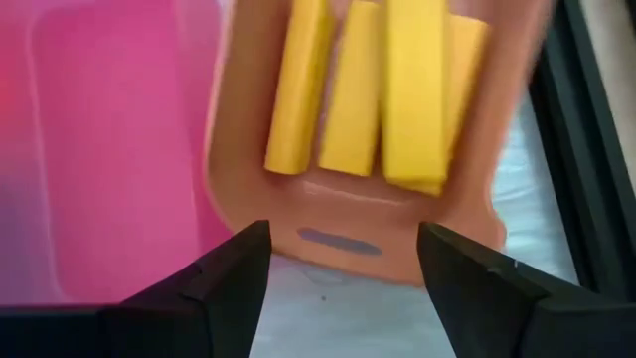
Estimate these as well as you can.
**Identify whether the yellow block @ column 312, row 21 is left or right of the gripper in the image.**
left

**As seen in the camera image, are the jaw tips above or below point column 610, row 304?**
above

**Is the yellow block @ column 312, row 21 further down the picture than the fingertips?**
no

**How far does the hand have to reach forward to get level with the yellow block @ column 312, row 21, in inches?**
around 2.6 inches

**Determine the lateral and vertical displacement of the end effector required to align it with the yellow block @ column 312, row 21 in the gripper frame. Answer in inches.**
0.5 inches left and 2.8 inches up

